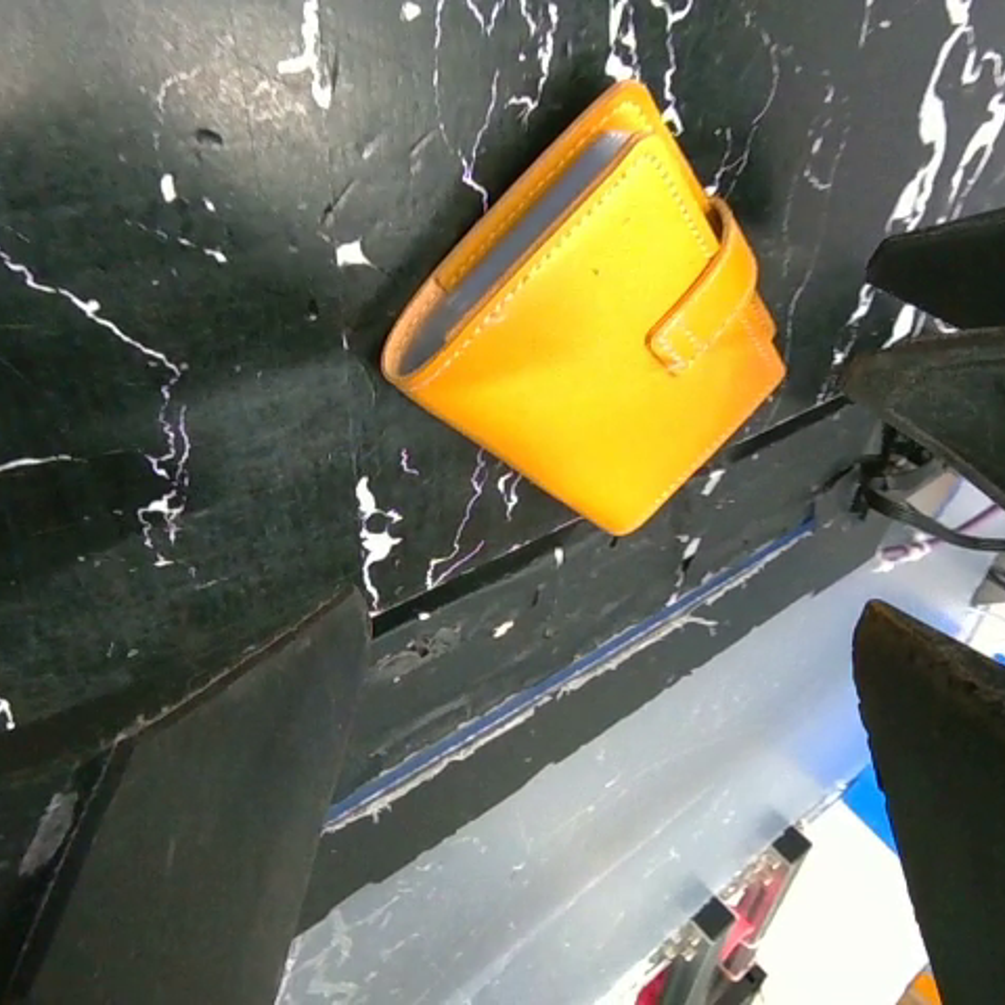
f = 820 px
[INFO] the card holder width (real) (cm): 8.0
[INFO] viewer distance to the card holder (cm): 18.2
